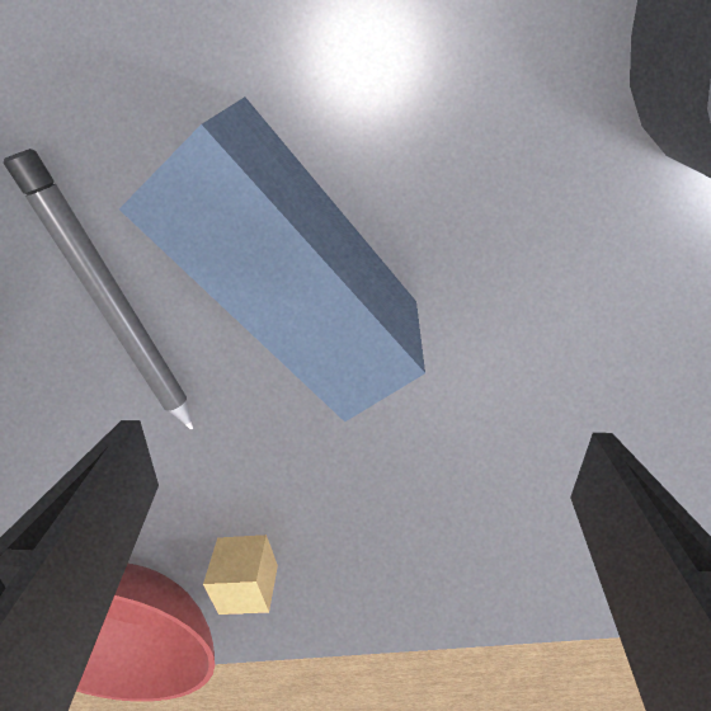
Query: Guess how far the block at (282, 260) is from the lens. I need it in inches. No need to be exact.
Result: 5 inches
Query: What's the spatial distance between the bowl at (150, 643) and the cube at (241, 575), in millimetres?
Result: 111 millimetres
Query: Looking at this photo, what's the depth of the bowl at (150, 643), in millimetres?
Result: 298 millimetres
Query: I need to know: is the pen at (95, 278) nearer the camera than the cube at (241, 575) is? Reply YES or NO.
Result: YES
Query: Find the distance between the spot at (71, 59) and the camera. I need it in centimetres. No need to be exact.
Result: 14 centimetres
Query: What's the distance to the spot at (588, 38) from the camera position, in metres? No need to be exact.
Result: 0.14 metres
